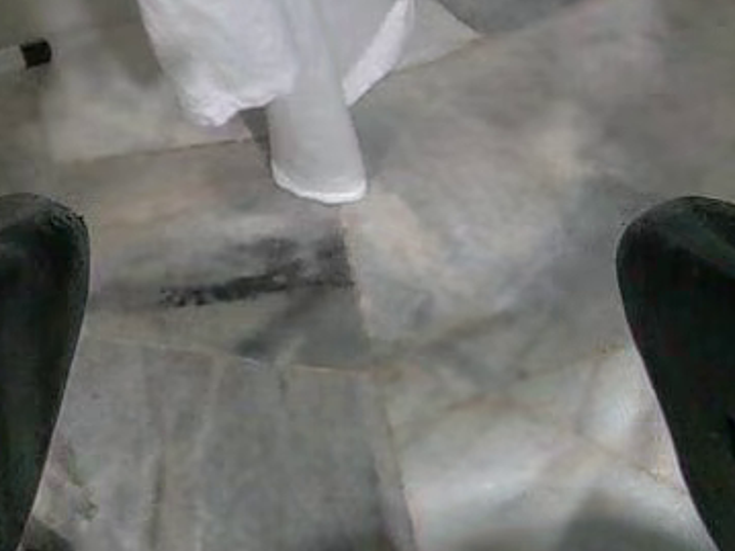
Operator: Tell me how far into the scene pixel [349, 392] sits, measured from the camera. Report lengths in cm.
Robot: 72.9cm
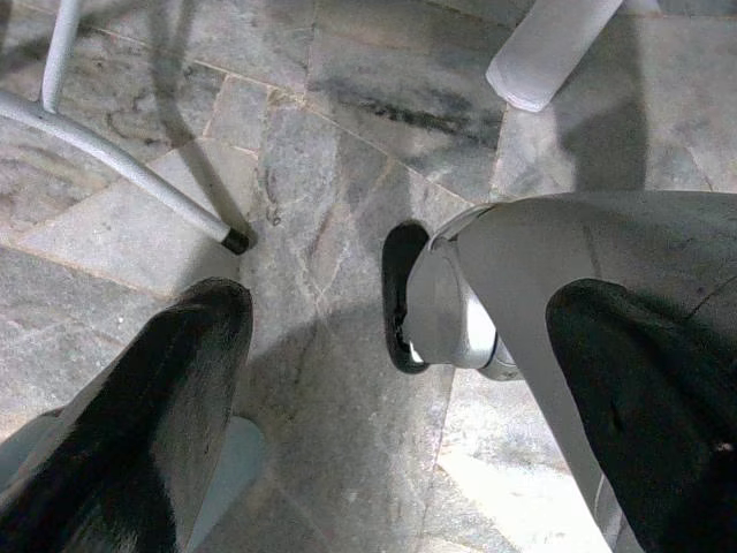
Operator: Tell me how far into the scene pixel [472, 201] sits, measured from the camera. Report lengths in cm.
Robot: 60.6cm
